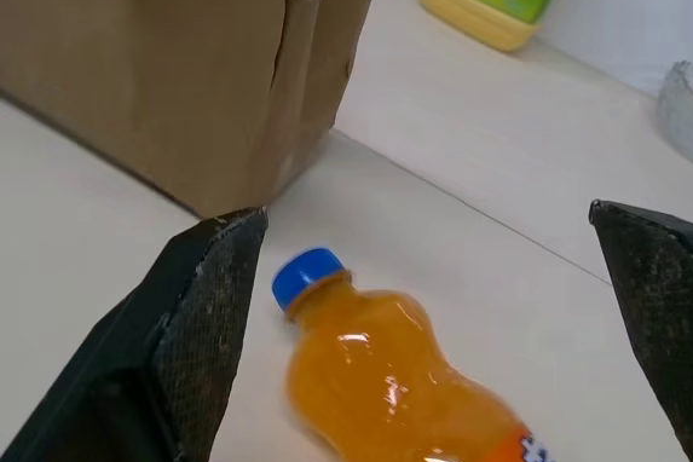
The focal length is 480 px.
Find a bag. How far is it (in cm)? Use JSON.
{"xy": [182, 44], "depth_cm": 17.1}
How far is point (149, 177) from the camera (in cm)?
21.7
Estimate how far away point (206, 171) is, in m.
0.201
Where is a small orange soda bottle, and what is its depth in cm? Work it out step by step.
Location: (387, 382)
Opposite edges: (329, 445), (439, 349)
Span in pixels = √((439 − 329)² + (445 − 349)²) = 146 px
Actual span ≈ 4.8 cm
Distance = focal length × actual span ÷ span in pixels = 480 × 4.8 ÷ 146 = 15.8 cm
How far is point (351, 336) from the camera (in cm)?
16.0
